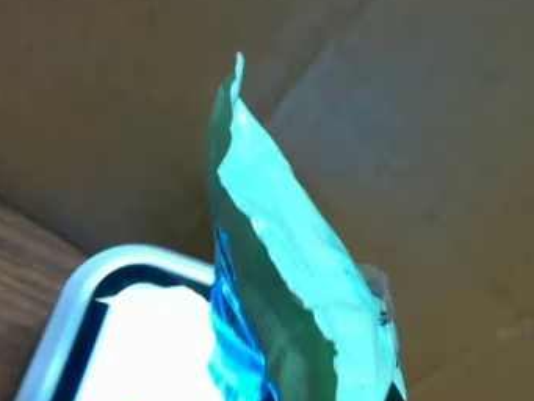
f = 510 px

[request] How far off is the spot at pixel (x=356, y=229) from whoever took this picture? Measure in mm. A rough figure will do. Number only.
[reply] 212
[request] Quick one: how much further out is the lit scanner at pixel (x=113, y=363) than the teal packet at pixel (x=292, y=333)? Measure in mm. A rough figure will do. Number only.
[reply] 80
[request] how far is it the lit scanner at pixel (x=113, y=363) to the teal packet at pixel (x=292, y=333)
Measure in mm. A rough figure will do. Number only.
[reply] 98
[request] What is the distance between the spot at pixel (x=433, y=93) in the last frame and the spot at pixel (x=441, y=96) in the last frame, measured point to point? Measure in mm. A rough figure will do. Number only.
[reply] 3
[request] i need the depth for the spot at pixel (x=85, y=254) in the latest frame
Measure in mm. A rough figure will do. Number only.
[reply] 262
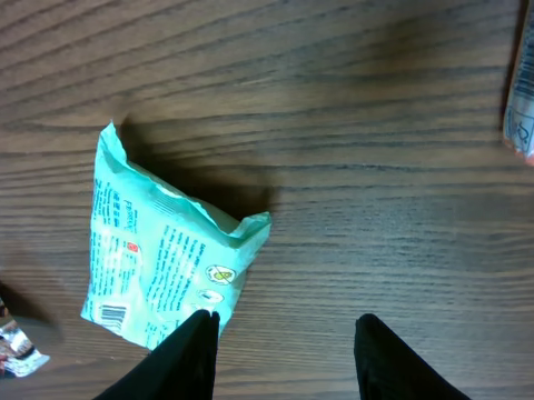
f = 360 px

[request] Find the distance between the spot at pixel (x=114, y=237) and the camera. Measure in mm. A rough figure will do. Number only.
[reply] 161
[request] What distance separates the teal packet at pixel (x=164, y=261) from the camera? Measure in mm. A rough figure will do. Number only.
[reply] 154
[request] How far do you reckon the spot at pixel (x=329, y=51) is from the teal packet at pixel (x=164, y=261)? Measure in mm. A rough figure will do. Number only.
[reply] 105
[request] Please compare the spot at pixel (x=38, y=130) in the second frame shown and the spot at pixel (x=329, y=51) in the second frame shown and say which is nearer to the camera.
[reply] spot at pixel (x=329, y=51) in the second frame shown
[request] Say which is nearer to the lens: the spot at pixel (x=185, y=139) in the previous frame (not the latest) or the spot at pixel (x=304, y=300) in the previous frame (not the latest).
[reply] spot at pixel (x=304, y=300) in the previous frame (not the latest)
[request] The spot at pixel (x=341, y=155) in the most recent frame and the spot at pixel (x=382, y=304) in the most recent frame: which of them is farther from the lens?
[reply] spot at pixel (x=382, y=304) in the most recent frame
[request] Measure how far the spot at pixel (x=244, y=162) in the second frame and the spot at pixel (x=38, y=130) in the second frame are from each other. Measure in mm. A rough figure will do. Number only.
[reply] 100
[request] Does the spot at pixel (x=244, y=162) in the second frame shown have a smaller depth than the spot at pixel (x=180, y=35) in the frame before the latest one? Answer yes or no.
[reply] Yes
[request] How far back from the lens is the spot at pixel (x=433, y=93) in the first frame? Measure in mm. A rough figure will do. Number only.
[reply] 170
